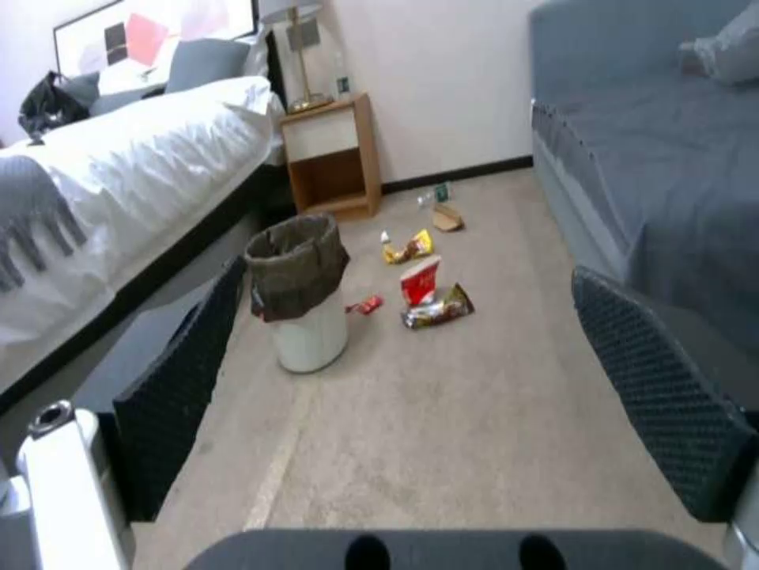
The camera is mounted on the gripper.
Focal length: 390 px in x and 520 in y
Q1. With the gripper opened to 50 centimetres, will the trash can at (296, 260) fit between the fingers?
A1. Yep

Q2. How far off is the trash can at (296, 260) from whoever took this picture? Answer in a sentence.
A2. The distance from the camera to the trash can at (296, 260) is 91 centimetres.

